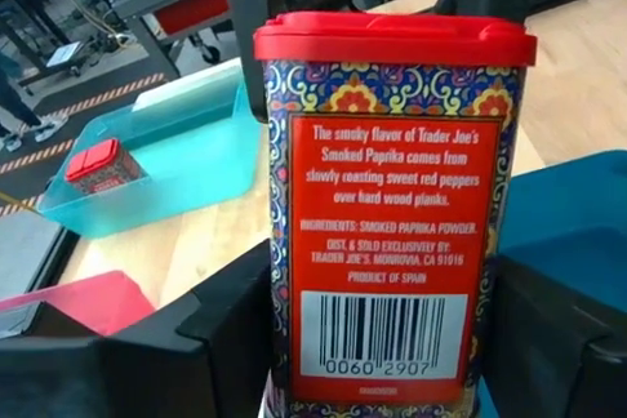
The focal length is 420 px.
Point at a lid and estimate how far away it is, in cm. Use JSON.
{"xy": [308, 36], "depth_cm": 6.5}
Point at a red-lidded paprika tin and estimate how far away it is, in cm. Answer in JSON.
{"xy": [395, 88], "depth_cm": 6.6}
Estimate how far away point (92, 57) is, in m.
4.040
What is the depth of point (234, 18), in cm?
9.7
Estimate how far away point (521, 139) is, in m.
0.389
